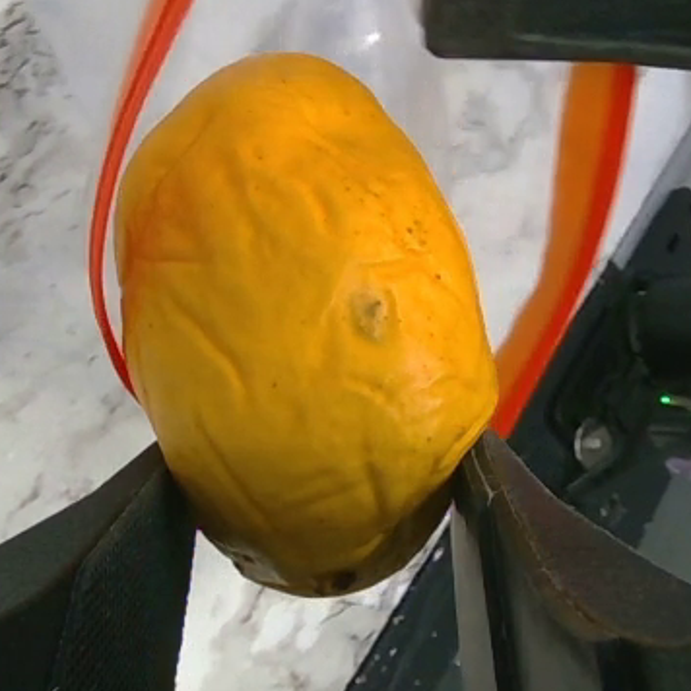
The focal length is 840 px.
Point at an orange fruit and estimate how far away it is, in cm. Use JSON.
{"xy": [309, 360], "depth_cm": 10.6}
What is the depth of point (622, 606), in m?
0.071
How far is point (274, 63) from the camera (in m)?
0.121
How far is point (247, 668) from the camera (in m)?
0.323
